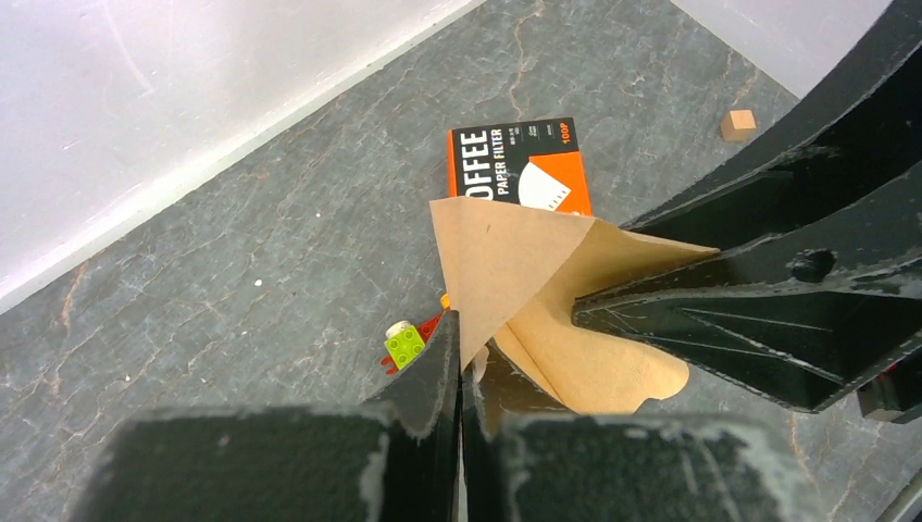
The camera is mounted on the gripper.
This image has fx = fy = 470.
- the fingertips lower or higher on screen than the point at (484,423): higher
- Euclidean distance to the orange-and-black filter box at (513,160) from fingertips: 35.9cm
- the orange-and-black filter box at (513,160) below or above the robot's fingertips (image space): above
